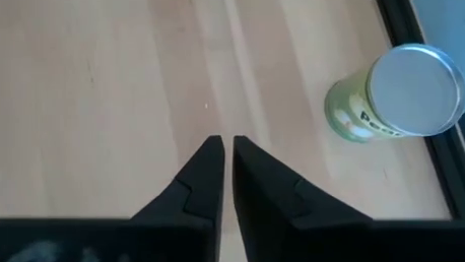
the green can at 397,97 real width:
0.06 metres
